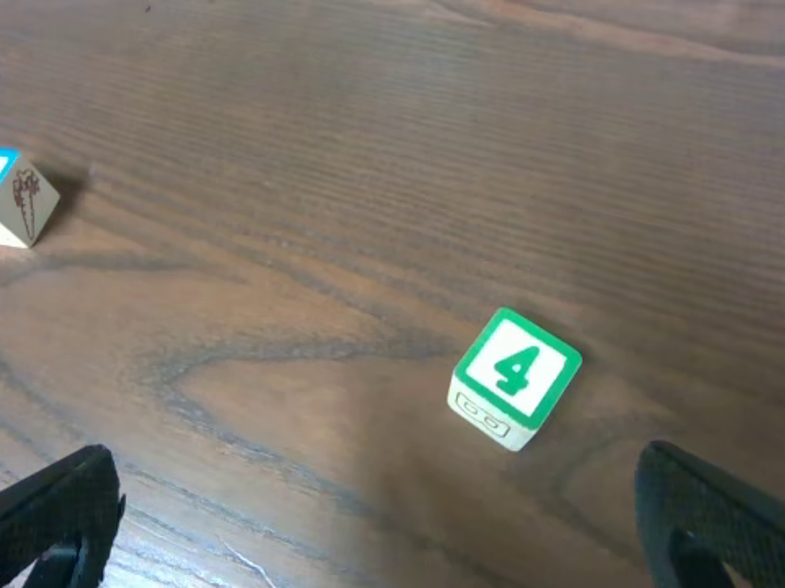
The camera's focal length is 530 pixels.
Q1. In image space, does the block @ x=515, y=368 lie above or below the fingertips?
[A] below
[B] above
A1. B

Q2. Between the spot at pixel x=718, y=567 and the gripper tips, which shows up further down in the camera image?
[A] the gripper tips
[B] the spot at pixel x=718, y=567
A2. B

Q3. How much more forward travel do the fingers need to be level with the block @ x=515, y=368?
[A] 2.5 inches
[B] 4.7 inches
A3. A

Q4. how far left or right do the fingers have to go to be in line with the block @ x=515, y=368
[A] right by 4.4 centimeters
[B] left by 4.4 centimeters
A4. A

